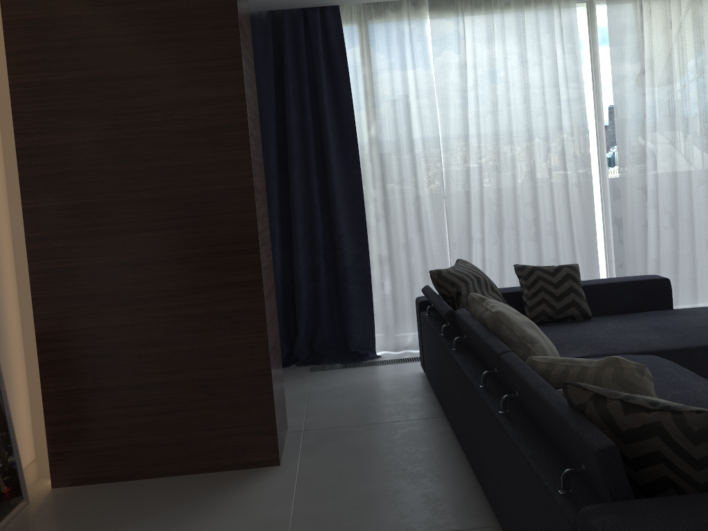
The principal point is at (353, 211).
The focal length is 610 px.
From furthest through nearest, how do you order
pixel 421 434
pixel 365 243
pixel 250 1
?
1. pixel 365 243
2. pixel 250 1
3. pixel 421 434

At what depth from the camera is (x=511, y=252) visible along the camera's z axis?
4551mm

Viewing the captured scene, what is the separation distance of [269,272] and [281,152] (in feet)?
5.18

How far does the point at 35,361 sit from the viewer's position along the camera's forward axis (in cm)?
288

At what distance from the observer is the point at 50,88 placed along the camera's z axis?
273 centimetres

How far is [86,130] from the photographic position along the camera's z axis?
8.98 ft

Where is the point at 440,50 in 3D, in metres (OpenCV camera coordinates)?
(0.63, -1.18, 4.47)

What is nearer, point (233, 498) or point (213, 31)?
point (233, 498)

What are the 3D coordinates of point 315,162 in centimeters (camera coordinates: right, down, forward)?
(-28, -35, 440)

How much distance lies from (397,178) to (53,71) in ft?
8.07

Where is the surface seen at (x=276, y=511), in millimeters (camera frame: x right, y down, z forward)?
(-306, 1183, 2406)

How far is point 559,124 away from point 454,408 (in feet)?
8.16

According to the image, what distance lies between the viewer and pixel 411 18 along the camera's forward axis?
447cm

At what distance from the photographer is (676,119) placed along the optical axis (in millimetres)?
4520

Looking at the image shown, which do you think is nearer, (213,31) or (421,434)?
(213,31)

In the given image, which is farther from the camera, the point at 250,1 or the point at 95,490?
the point at 250,1

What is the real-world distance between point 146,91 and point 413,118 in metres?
2.24

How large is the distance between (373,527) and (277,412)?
32.0 inches

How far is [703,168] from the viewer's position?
4504 mm

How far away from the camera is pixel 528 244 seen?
4.57 m

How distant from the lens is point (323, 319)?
4.44 meters

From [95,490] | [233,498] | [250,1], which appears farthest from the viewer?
[250,1]

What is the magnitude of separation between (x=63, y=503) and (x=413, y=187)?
289 centimetres
